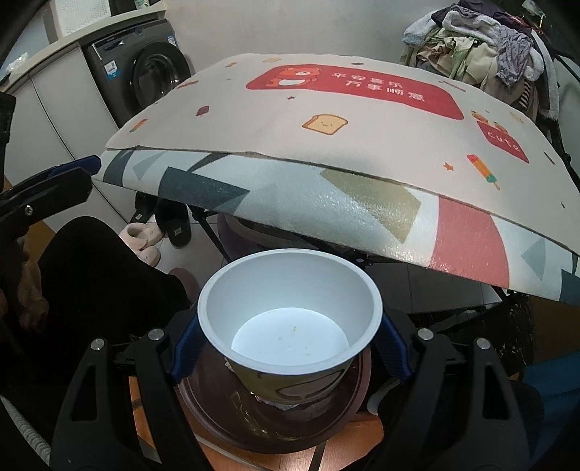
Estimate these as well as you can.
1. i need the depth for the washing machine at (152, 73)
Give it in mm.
Around 780 mm.
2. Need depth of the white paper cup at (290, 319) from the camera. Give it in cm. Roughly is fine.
11 cm or so.
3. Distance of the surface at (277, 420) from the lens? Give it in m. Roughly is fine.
I'd estimate 0.31 m.
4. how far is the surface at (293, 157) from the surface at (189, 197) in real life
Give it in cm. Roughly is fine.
About 11 cm, straight-line.
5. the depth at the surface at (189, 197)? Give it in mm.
It's about 197 mm away.
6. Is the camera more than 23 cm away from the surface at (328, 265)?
Nope.
